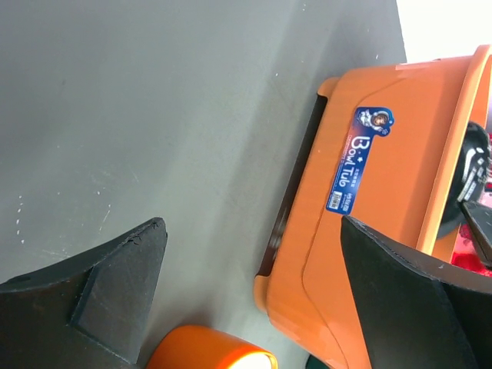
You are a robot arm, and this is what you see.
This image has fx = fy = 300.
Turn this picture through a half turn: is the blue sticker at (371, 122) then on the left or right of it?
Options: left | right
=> left
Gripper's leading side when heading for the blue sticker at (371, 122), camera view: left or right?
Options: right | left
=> right
